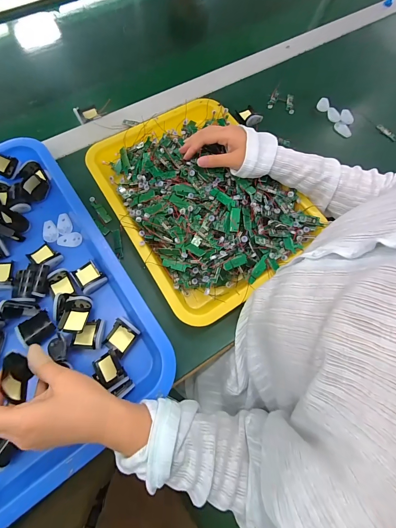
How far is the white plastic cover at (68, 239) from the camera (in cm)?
38.6
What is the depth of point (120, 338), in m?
0.324
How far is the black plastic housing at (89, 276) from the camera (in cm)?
35.9
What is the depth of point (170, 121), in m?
0.374
